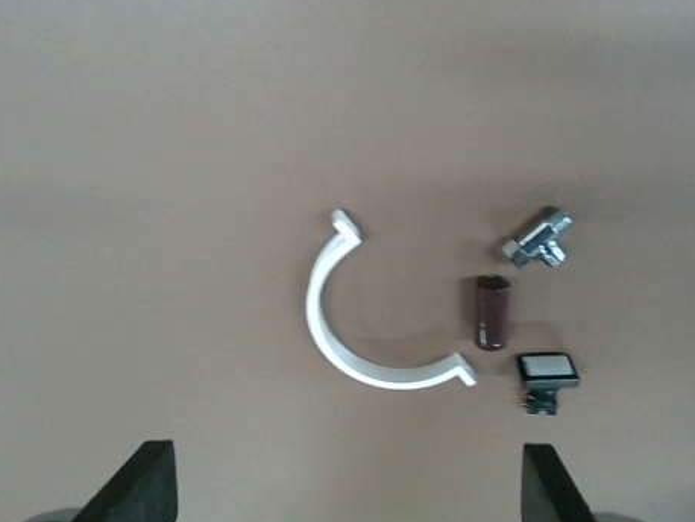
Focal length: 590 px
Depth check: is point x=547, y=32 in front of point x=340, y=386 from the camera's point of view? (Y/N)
Y
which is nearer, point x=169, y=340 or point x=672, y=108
point x=672, y=108
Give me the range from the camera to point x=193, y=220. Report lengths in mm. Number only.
506
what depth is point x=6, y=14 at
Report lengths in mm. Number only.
447
